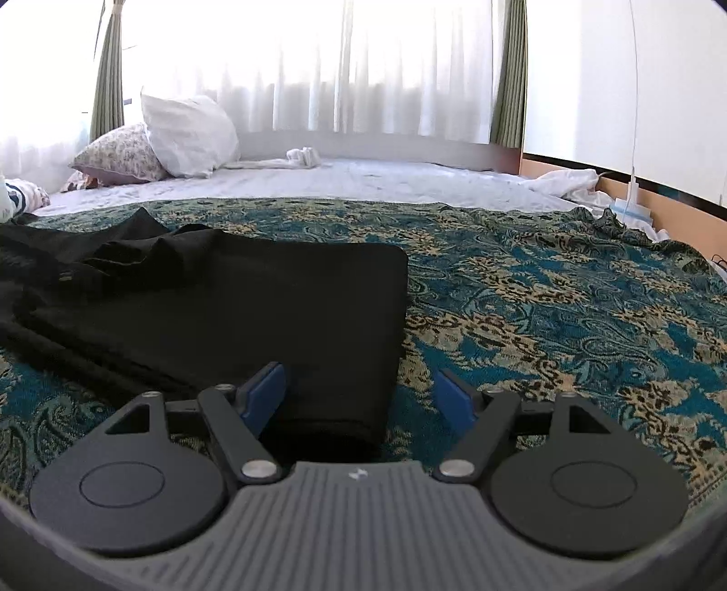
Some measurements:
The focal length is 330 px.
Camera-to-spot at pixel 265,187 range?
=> Roughly 0.75 m.
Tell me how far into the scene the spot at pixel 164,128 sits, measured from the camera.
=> 0.89 m.
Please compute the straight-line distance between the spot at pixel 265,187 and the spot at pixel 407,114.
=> It's about 1.11 m.
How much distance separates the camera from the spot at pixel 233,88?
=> Roughly 1.43 m.
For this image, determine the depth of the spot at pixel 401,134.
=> It's roughly 1.57 m from the lens.
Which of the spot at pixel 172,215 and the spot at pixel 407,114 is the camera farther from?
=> The farther one is the spot at pixel 407,114.
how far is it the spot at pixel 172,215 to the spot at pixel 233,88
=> Approximately 1.35 m.
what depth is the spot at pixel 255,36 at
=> That's 1.32 m.
